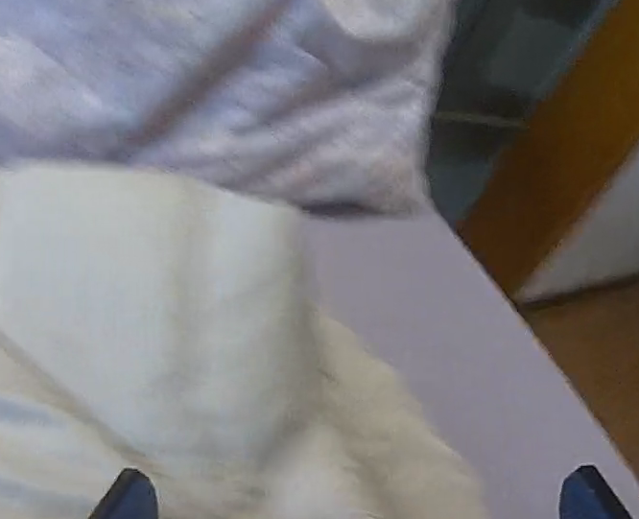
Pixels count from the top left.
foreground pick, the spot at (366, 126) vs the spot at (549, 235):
the spot at (366, 126)
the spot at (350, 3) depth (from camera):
0.504 m
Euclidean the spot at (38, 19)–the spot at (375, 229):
0.383 m
